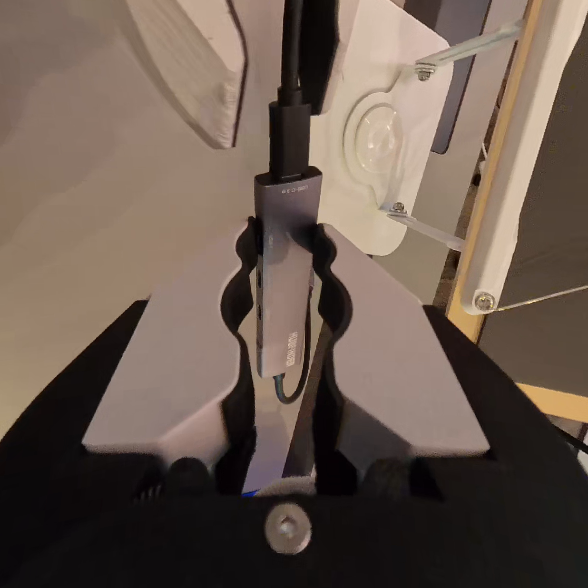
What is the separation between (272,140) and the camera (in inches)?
4.33

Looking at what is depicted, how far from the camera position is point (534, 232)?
9.26 inches

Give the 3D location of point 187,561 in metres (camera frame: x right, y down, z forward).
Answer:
(-0.013, 0.032, 0.049)

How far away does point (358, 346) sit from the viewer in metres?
0.08

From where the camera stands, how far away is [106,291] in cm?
28.6

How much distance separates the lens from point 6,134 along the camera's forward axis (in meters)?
0.22

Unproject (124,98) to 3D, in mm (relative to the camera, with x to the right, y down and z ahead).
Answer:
(-114, -133, 245)

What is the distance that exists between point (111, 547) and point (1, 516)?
0.75 inches

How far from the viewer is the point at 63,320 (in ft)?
0.91

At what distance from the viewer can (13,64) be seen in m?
0.21

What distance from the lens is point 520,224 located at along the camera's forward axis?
234 mm

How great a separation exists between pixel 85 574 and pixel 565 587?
5.7 centimetres

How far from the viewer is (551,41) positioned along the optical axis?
18.9cm

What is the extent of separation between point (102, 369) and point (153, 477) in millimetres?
24

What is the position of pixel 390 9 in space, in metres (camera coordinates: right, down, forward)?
(0.086, -0.255, 0.323)
